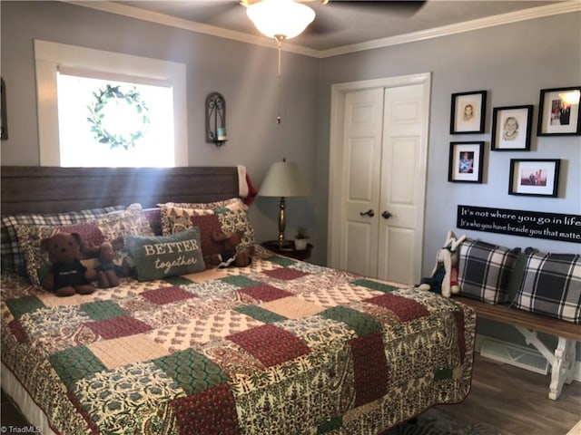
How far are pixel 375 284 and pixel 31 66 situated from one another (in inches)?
99.2

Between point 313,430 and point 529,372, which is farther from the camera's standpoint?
point 529,372

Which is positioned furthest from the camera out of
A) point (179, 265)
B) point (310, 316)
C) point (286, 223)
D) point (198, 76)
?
point (286, 223)

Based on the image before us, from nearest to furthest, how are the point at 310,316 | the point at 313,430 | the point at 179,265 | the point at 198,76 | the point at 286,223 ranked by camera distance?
the point at 313,430, the point at 310,316, the point at 179,265, the point at 198,76, the point at 286,223

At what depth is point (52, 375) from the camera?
5.62 feet

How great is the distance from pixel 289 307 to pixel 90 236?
1281 millimetres

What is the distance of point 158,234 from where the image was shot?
10.5 ft

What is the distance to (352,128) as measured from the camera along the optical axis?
4.52m

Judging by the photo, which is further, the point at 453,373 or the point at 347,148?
the point at 347,148

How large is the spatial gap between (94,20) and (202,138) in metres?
1.12

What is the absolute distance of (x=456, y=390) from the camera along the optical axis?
2531 mm

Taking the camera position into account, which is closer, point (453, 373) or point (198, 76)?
point (453, 373)

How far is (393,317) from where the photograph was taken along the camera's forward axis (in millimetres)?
2256

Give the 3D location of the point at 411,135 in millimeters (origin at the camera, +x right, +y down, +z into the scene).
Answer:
(1029, -698, 4047)

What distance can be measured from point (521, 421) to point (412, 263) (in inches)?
64.1

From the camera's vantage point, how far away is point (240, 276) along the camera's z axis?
296 centimetres

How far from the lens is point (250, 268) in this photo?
319 cm

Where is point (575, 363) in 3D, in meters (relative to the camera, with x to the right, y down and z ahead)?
(1.90, 0.98, 3.18)

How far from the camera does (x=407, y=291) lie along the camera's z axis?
2621mm

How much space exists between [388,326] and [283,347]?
58cm

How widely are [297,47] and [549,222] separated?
2600mm

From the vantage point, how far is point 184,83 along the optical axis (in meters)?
3.70

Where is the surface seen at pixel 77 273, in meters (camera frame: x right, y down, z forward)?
(-1.17, 0.31, 2.61)
